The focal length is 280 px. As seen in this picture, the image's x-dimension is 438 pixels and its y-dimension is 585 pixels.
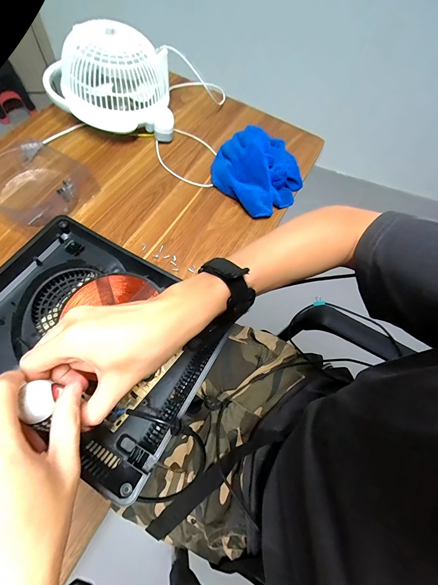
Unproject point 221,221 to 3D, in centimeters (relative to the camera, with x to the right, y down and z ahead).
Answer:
(0.5, -14.5, 58.2)

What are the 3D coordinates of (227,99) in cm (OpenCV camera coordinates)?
(2.3, -52.2, 77.0)

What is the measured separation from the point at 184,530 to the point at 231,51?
100.7cm

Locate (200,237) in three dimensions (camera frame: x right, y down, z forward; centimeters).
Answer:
(-3.6, -10.6, 55.3)

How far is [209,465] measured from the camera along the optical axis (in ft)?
1.726

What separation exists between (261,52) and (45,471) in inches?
29.63

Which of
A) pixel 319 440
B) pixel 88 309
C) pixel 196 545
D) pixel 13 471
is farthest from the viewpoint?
pixel 196 545

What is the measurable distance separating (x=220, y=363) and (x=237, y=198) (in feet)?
1.157

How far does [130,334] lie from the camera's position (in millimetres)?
233

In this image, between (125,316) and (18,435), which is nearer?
(18,435)

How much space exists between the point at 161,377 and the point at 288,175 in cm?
47.7

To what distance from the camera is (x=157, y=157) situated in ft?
2.082

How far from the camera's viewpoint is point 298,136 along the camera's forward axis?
2.516 feet

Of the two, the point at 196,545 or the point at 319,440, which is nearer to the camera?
the point at 319,440

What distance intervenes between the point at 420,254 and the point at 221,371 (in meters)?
0.450

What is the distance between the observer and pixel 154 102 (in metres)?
0.630

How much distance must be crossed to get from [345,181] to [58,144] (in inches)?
23.37

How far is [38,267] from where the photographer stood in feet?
1.497

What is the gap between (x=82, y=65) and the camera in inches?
22.11

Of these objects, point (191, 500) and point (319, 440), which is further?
point (191, 500)

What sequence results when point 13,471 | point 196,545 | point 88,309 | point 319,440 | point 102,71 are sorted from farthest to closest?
point 102,71, point 196,545, point 319,440, point 88,309, point 13,471

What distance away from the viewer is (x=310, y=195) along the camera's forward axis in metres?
0.602

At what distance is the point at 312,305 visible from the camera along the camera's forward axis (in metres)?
0.679
